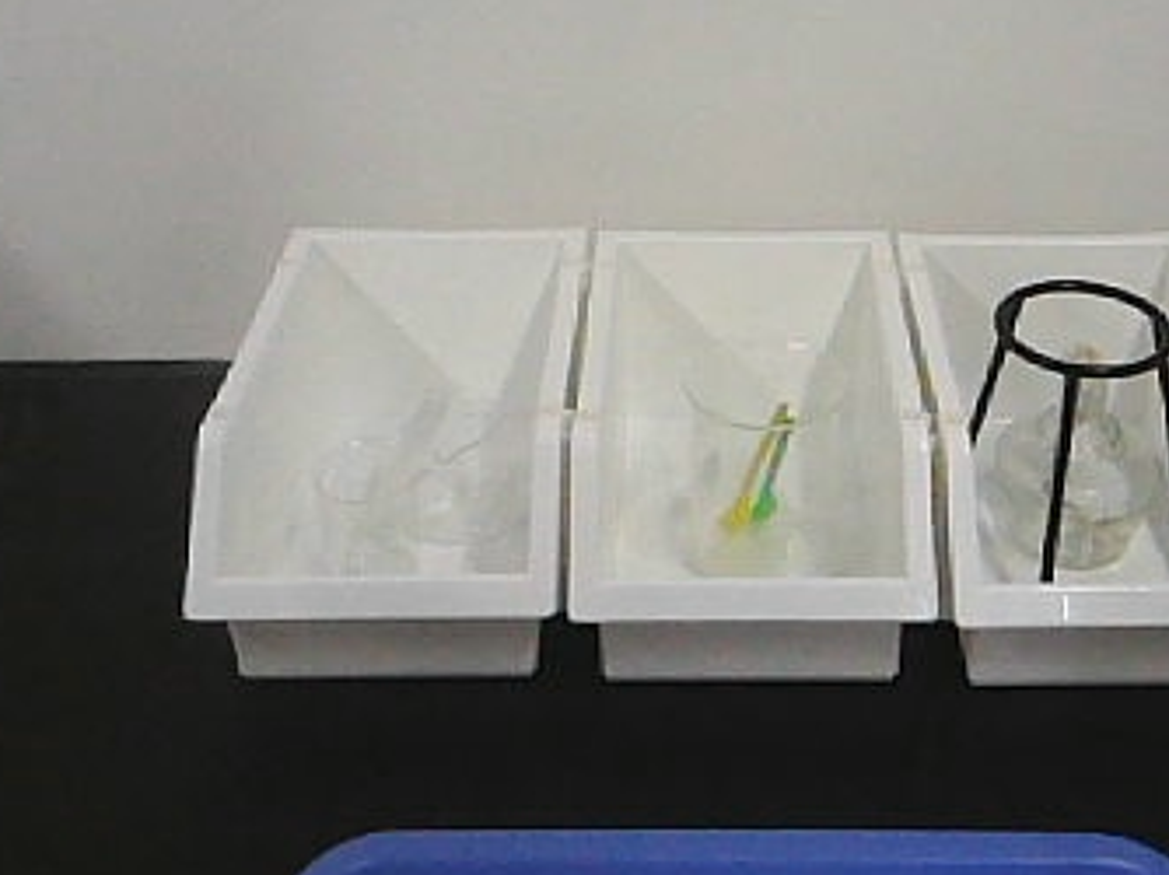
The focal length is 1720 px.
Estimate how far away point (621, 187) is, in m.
0.960
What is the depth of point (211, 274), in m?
0.977
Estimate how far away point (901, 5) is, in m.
0.917
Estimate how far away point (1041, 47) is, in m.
0.924
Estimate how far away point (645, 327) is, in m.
0.914
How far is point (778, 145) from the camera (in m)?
0.949
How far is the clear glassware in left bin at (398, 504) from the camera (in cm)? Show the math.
Real size ≈ 8.4 cm
Endpoints: (313, 504), (484, 504)
Size in the image = 484 − 313 = 171 px
Distance from the camera = focal length × real size / size in the image = 1720 × 8.4 / 171 = 84.5 cm
